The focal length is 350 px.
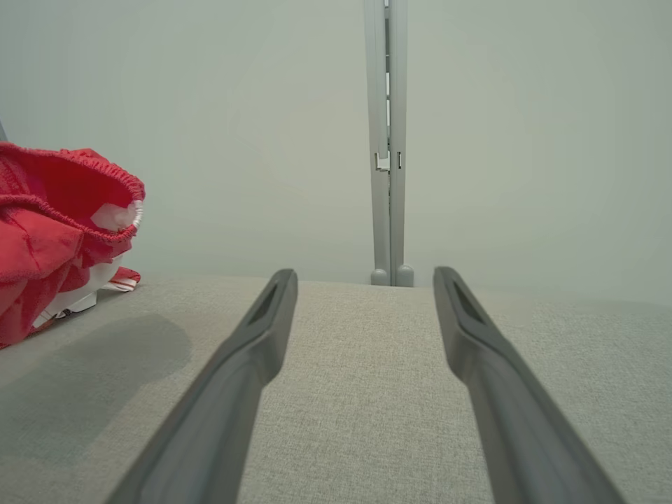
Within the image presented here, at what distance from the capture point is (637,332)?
33.6 cm

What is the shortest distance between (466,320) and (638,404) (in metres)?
0.284

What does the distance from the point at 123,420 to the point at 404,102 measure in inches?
24.56

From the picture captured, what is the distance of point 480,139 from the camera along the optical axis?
24.78 inches

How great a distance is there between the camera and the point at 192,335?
376 mm

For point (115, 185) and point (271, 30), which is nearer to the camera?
point (115, 185)

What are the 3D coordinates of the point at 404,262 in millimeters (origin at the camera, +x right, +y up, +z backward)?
(155, -23, -767)

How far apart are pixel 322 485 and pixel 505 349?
19.7cm

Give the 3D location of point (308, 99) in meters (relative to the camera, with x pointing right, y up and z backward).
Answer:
(-0.052, 0.296, -0.663)

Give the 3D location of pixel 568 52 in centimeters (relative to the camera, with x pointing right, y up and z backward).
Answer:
(39.0, 33.4, -54.2)

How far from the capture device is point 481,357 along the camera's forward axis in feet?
0.244

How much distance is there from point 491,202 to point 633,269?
0.322 m

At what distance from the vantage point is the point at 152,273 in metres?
0.546

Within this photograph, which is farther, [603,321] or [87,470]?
[603,321]

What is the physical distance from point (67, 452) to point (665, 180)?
0.908m

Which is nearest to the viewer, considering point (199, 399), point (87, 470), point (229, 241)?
point (199, 399)

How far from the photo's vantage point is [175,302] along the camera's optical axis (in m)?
0.447

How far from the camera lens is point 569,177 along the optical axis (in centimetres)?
61.7

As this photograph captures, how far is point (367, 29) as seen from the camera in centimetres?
59.5

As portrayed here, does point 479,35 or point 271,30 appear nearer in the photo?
point 479,35

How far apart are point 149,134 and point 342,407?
0.755 metres

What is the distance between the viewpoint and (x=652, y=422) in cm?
23.5

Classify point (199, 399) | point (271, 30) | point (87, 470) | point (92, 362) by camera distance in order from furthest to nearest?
point (271, 30)
point (92, 362)
point (87, 470)
point (199, 399)
